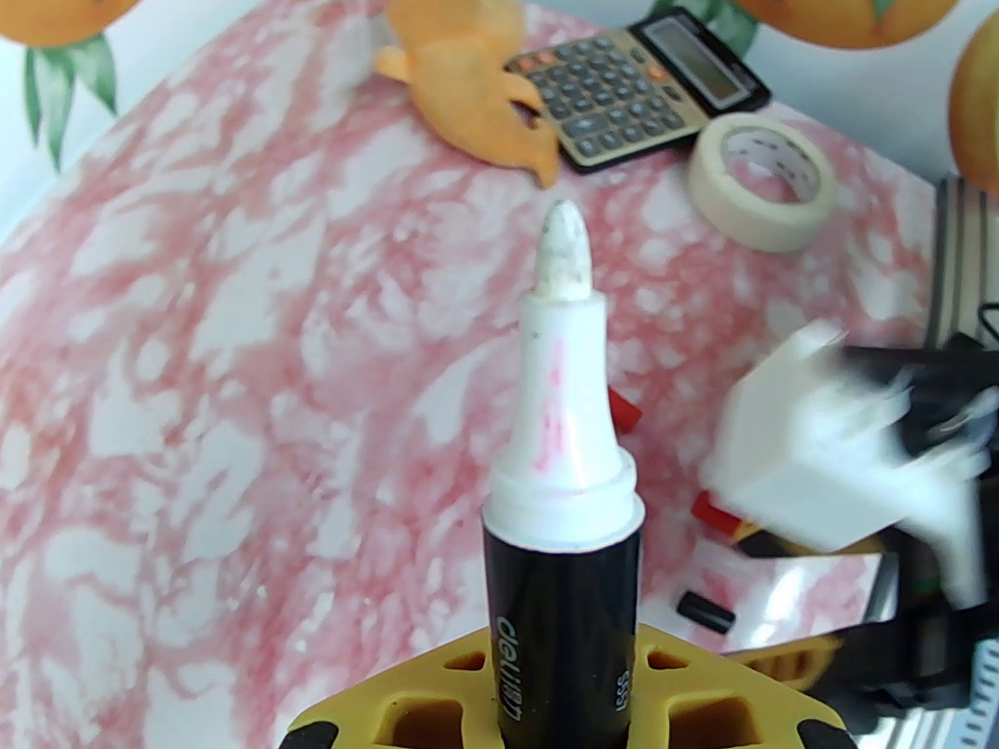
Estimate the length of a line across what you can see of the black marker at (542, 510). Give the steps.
Real span ≈ 1.4 cm
Edge pixels: (483, 510), (643, 510)
Span in the image = 643 - 483 = 160 px
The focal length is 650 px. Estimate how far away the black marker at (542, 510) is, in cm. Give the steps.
Distance from the camera = focal length · real span / span in the image = 650 · 1.4 / 160 = 5.7 cm
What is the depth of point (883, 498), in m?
0.136
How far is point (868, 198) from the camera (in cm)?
51.3
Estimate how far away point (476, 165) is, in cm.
46.7
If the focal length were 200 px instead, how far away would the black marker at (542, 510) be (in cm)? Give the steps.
Distance from the camera = focal length · real span / span in the image = 200 · 1.4 / 160 = 1.8 cm
